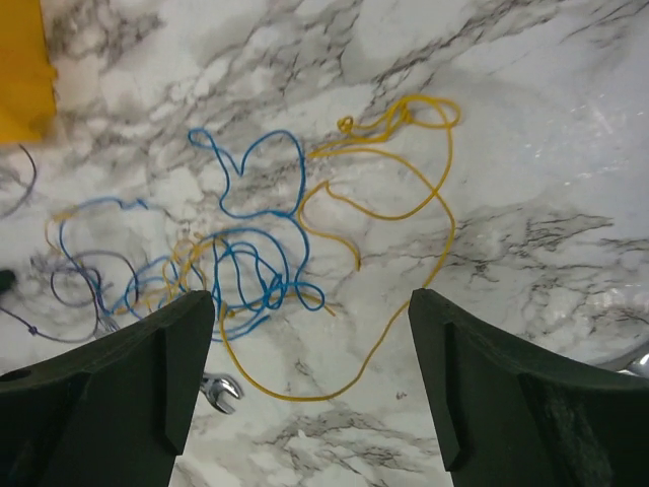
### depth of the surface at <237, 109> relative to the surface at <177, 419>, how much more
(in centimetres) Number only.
15.6

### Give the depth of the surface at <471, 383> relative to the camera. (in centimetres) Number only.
8.9

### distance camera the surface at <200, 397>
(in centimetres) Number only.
31.5

